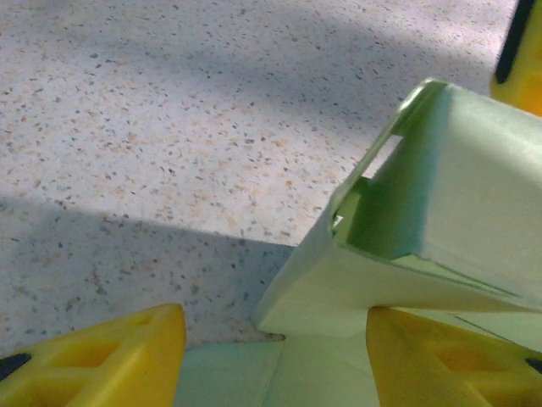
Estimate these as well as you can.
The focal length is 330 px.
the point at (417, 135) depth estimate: 65 mm
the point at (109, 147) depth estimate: 162 mm
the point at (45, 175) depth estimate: 148 mm
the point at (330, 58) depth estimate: 228 mm
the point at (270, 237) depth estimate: 152 mm
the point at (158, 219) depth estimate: 148 mm
